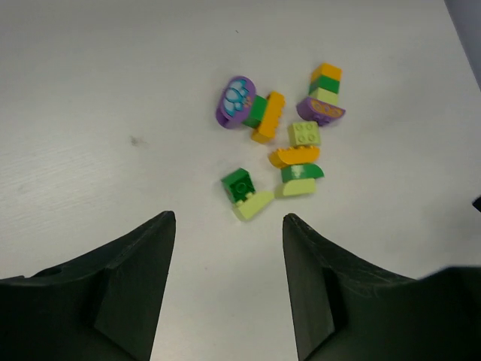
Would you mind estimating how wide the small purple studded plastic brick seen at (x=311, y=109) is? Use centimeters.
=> 2.7 cm.
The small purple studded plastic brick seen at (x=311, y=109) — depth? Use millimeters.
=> 397 mm.
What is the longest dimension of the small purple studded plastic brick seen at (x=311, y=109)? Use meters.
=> 0.057 m.
